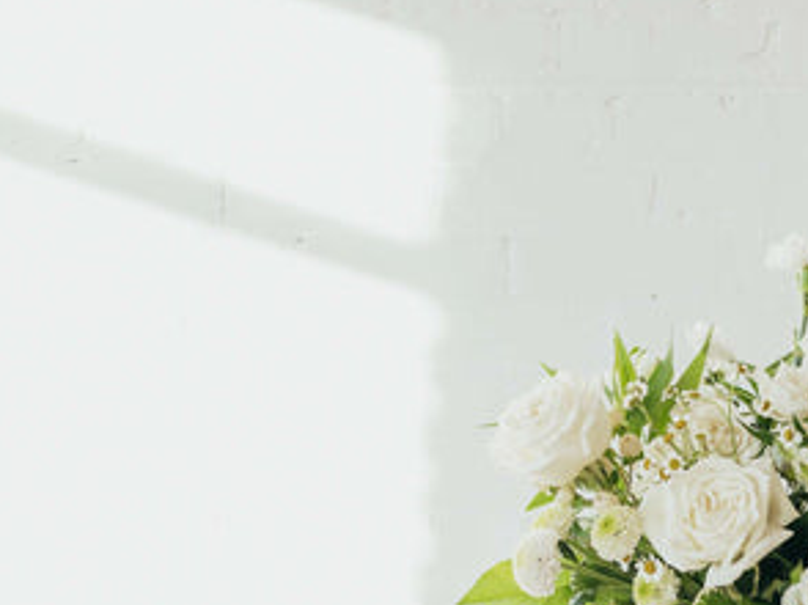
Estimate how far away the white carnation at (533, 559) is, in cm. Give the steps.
Opposite edges: (539, 528), (539, 598)
Real size ≈ 5.8 cm
Size in pixels = 598 - 528 = 70 px
Focal length ≈ 1540 px
Depth = focal length * real size / size in pixels = 1540 * 5.8 / 70 = 127.6 cm
